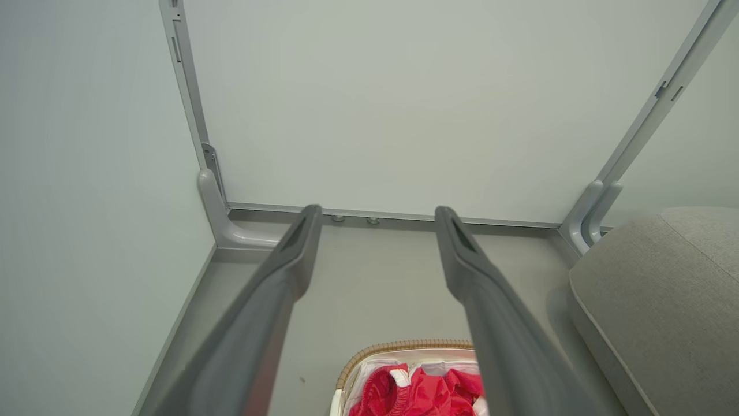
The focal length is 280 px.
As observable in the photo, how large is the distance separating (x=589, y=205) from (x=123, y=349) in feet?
3.39

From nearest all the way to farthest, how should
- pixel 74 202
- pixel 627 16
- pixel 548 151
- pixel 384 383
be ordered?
1. pixel 74 202
2. pixel 384 383
3. pixel 627 16
4. pixel 548 151

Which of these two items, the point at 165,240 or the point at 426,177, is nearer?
the point at 165,240

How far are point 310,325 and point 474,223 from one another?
516 mm

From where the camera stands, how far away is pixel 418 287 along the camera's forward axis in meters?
0.68

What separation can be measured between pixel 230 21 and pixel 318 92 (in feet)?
0.61

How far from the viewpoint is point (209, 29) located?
1.541 feet

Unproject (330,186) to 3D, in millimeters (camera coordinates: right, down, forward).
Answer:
(-97, -29, 688)

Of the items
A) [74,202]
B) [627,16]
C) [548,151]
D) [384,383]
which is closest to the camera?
[74,202]

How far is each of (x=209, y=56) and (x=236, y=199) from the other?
32.5 centimetres

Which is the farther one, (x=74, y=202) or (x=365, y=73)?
(x=365, y=73)

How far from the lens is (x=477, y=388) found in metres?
0.40

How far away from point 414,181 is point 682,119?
25.97 inches

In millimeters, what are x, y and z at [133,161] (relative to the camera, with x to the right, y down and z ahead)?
(-289, -45, 333)

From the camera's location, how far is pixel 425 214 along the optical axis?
766 mm

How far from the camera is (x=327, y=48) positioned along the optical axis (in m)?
0.50

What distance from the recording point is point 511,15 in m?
0.49

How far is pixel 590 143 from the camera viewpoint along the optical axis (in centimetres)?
66.6

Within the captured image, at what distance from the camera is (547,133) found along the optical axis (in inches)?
25.23

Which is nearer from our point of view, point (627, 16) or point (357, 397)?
point (357, 397)

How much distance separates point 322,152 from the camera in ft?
2.07

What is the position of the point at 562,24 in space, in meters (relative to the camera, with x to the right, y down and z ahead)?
(0.354, -0.321, 0.504)

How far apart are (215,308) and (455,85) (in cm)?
66.6
